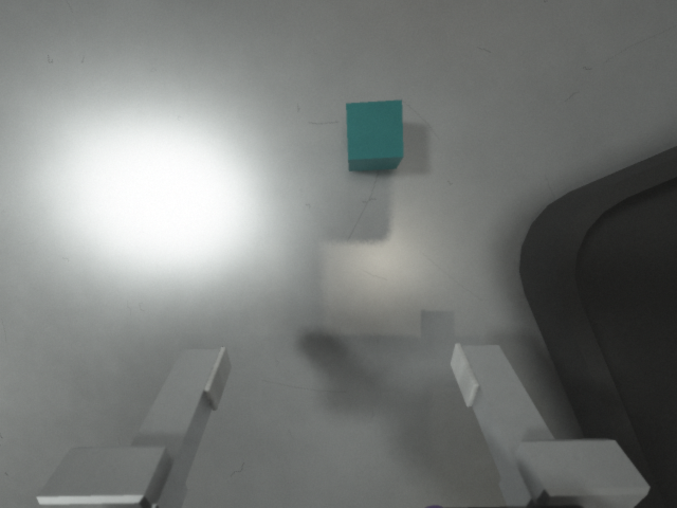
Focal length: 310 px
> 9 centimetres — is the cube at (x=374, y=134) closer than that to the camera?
no
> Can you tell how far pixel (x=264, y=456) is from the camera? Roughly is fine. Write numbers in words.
seventeen centimetres
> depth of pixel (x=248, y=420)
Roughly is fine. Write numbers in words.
sixteen centimetres
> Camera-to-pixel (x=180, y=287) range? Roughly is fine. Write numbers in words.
sixteen centimetres
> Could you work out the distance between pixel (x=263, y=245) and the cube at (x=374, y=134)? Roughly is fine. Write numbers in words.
eight centimetres
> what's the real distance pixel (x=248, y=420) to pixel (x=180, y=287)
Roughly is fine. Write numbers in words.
eight centimetres
